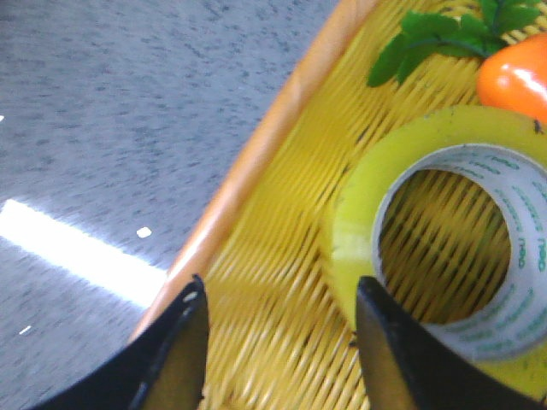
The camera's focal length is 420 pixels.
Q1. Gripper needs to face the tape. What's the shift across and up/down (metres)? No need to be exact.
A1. right 0.09m and up 0.03m

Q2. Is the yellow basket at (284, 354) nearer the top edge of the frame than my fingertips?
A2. no

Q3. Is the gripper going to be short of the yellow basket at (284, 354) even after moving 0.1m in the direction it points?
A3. no

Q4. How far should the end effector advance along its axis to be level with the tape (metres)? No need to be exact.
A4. 0.06m

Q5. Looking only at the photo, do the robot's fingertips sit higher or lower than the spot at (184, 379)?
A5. higher

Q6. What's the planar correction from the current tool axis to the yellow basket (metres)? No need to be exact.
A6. right 0.00m and down 0.07m

